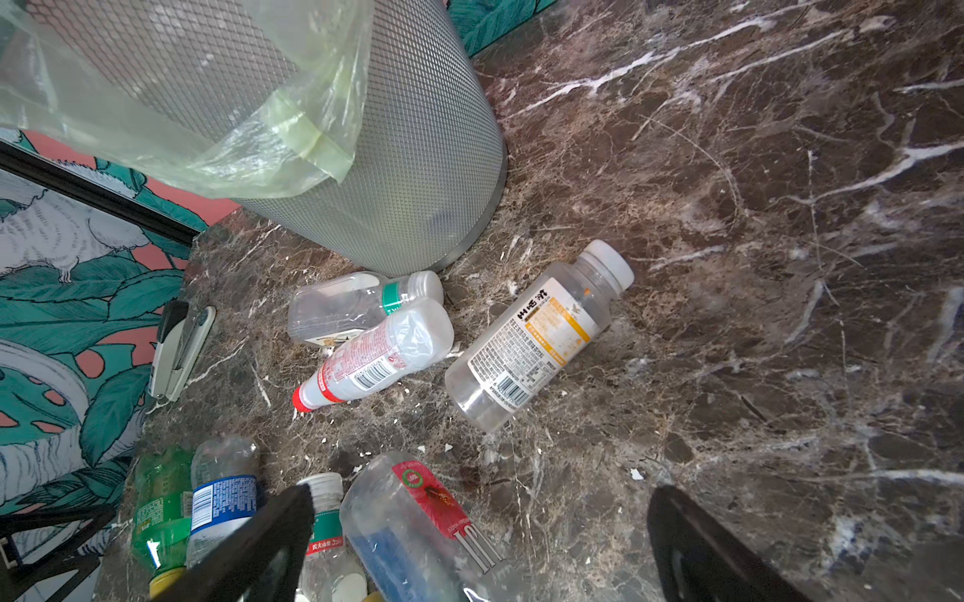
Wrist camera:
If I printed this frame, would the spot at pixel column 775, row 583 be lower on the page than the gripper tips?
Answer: yes
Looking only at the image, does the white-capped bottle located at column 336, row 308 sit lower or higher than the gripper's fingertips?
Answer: higher
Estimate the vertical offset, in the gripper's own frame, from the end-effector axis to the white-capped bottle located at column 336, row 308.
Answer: down 0.061 m
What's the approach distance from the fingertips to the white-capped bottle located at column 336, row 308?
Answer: approx. 0.242 m
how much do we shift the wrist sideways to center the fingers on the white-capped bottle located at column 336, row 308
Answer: left 0.138 m
